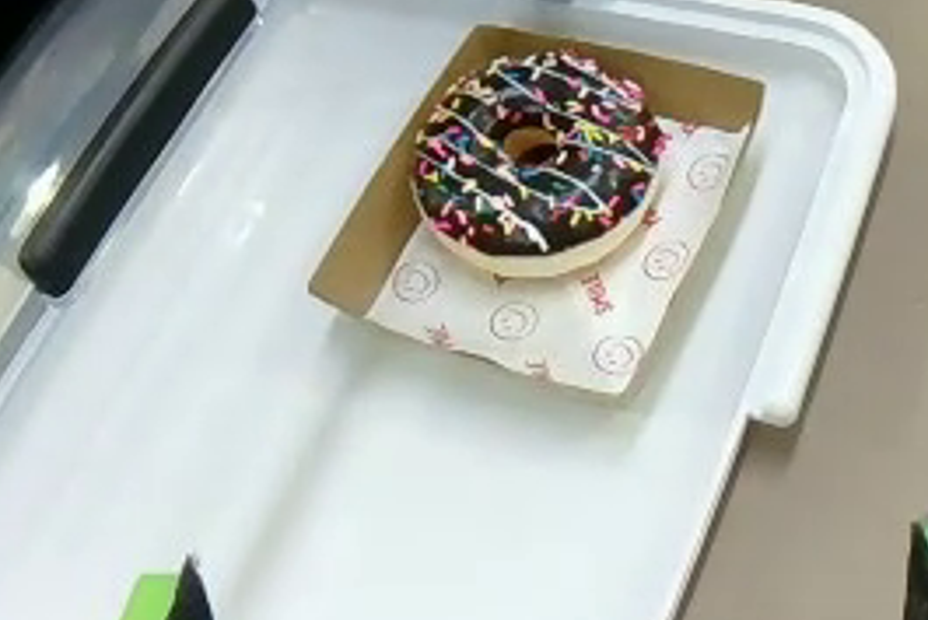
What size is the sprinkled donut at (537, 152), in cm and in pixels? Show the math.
True span ≈ 9.1 cm
Opposite edges: (481, 263), (592, 60)
Span in the image = √((592 - 481)² + (263 - 60)²) = 231 px
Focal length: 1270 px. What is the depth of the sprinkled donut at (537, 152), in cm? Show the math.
Distance = focal length · true span / span in the image = 1270 · 9.1 / 231 = 50.0 cm
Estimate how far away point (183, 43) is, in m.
0.307
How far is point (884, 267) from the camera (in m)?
0.459
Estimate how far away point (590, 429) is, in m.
0.437
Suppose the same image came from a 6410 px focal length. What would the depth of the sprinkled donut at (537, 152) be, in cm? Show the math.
Distance = focal length · true span / span in the image = 6410 · 9.1 / 231 = 252.5 cm
